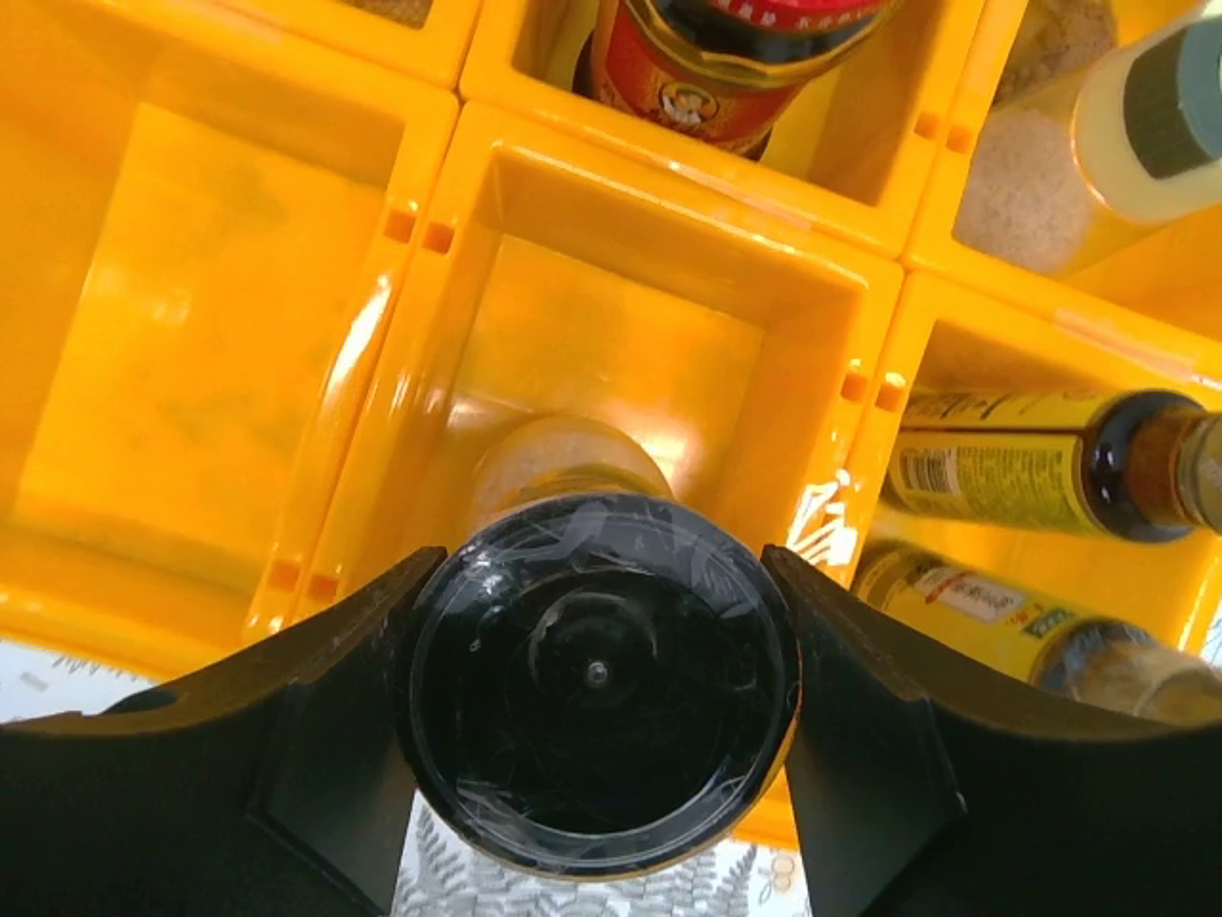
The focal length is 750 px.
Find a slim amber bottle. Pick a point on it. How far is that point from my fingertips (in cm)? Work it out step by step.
Where the fingertips would meet: at (604, 563), depth ≈ 14.9 cm
Slim amber bottle: at (1127, 467), depth ≈ 16.7 cm
Forward = object depth − fingertip depth = 16.7 − 14.9 = 1.8 cm
Right of the fingertips ≈ 11.8 cm
Down from the fingertips ≈ -1.9 cm
Distance = √(forward² + right² + down²) = √(1.8² + 11.8² + (-1.9)²) = 12.1 cm
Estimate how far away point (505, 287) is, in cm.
25.5
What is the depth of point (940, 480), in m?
0.230
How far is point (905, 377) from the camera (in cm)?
19.5
